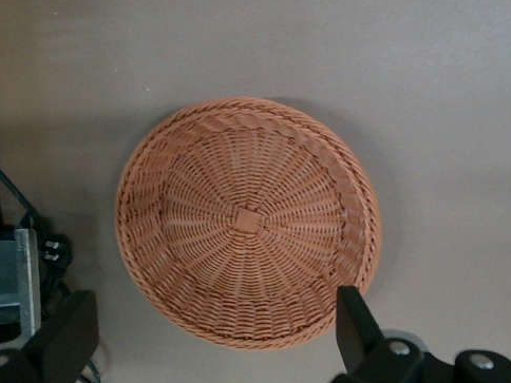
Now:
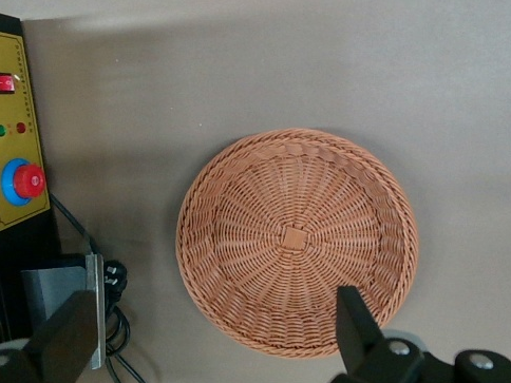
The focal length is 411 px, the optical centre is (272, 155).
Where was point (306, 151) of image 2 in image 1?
[261, 124]
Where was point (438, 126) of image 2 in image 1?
[415, 100]
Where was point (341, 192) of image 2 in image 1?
[300, 172]
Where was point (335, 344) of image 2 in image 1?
[288, 338]
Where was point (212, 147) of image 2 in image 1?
[161, 115]
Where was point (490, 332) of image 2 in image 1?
[462, 333]
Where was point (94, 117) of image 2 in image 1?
[32, 77]
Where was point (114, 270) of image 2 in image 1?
[56, 245]
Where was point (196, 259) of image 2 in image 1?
[139, 238]
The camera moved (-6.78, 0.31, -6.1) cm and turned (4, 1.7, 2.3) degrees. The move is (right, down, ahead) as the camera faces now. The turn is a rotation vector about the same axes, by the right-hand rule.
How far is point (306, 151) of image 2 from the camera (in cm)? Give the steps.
Same point in image 1: (261, 124)
Lens distortion: small
Corrected for the turn = (261, 124) rotated by (-4, -1.7, -2.3) degrees = (248, 153)
Shift in x = 248 − 306 = -58 px
Pixels from centre = 248 − 272 = -24 px
Depth = (focal length × move right − pixels from centre × move ahead) ÷ shift = (411 × (-6.78) − (-24) × (-6.1)) ÷ (-58) = (-2786.58 − 146.4) ÷ (-58) = -2932.98 ÷ (-58) = 50.6 cm
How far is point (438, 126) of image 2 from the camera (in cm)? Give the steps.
Same point in image 1: (415, 100)
Lens distortion: small
Corrected for the turn = (415, 100) rotated by (-4, -1.7, -2.3) degrees = (399, 124)
Shift in x = 399 − 438 = -39 px
Pixels from centre = 399 − 272 = 127 px
Depth = (focal length × move right − pixels from centre × move ahead) ÷ shift = (411 × (-6.78) − 127 × (-6.1)) ÷ (-39) = (-2786.58 − (-774.7)) ÷ (-39) = -2011.88 ÷ (-39) = 51.6 cm
